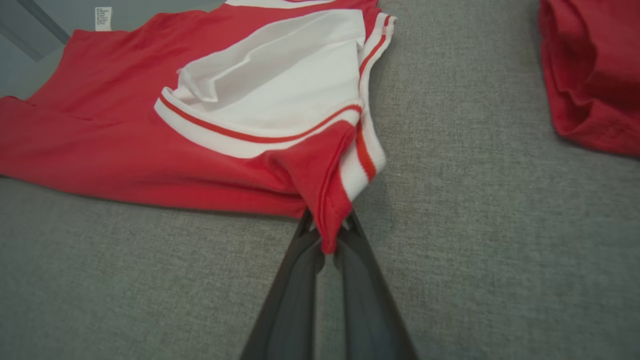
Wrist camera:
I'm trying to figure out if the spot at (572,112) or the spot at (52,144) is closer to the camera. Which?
the spot at (572,112)

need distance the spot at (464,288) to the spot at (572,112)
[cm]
9.6 centimetres

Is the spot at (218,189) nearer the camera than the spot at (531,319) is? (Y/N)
N

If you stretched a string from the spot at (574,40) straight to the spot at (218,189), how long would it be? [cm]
19.0 centimetres

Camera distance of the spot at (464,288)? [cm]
9.5 centimetres

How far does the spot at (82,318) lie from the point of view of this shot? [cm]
12.8 centimetres

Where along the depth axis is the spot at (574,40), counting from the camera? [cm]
10.9 centimetres

